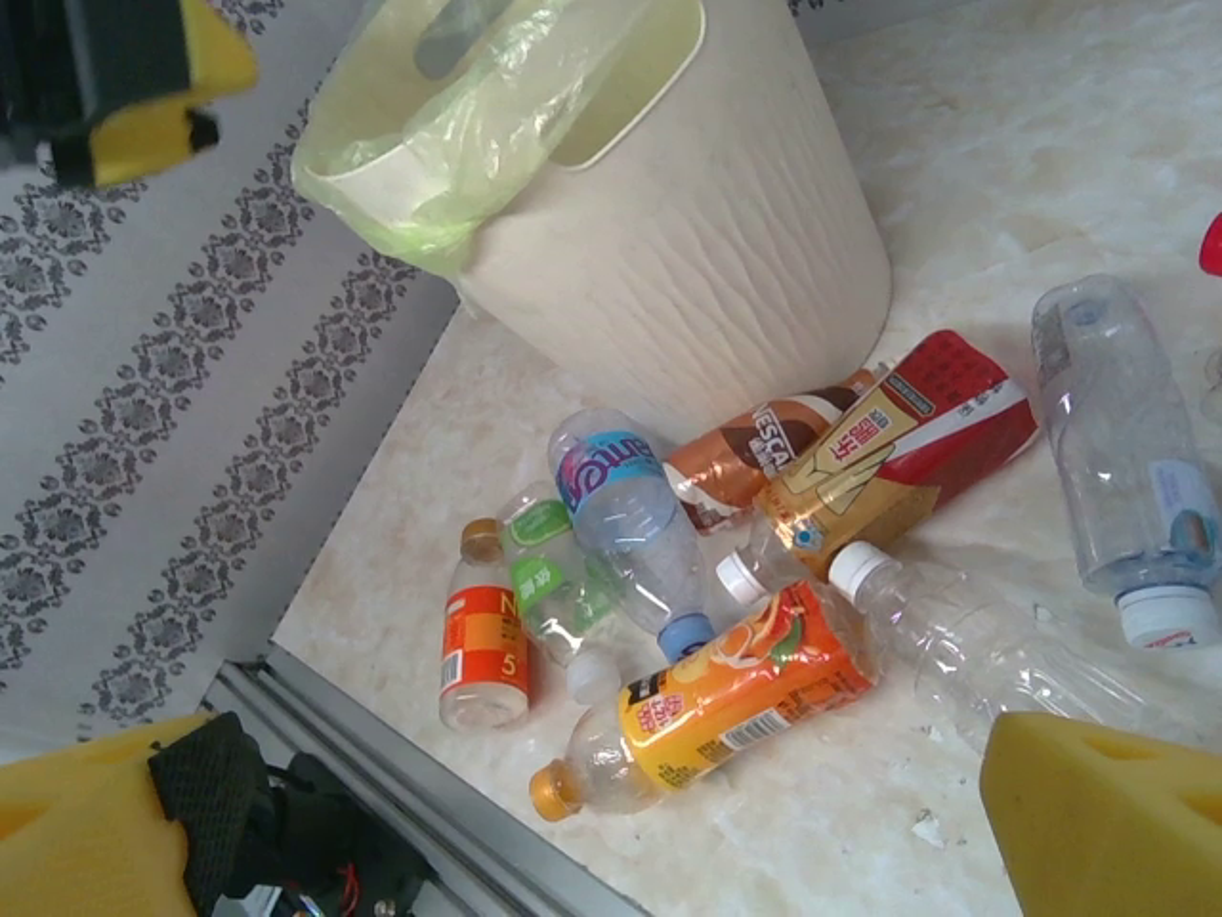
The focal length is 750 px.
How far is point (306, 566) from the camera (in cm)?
84.8
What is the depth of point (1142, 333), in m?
0.351
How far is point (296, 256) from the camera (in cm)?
79.9
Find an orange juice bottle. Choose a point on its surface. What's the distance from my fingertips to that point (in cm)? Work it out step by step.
Where the fingertips would meet: at (616, 750), depth ≈ 9.3 cm
Orange juice bottle: at (795, 660), depth ≈ 35.9 cm
Forward = object depth − fingertip depth = 35.9 − 9.3 = 26.6 cm
Right of the fingertips ≈ 8.7 cm
Down from the fingertips ≈ 5.7 cm
Total distance = √(forward² + right² + down²) = √(26.6² + 8.7² + 5.7²) = 28.6 cm
